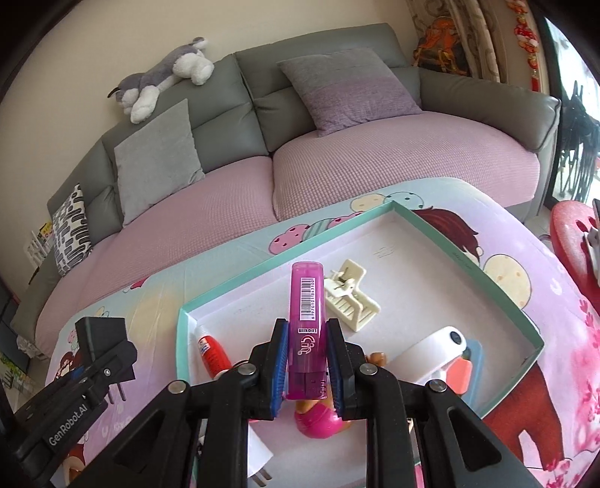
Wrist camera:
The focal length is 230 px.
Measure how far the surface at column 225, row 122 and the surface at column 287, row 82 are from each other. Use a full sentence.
A straight line from the surface at column 225, row 122 to the surface at column 287, row 82 would be 29.7 centimeters long.
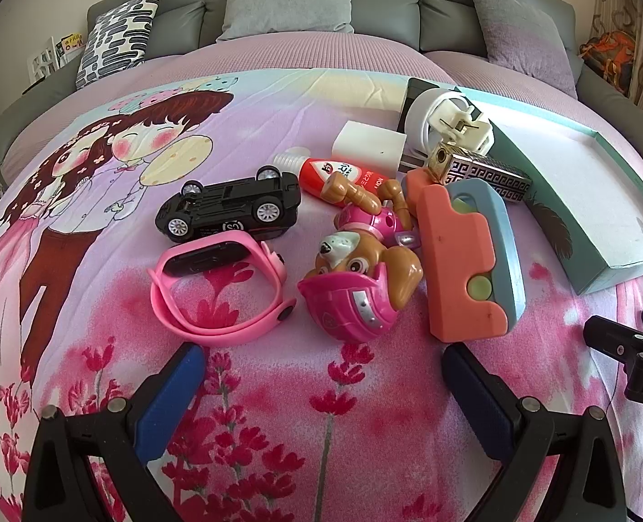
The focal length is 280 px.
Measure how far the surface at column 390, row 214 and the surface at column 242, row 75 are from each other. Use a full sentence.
A straight line from the surface at column 390, row 214 to the surface at column 242, row 75 would be 33.6 centimeters long.
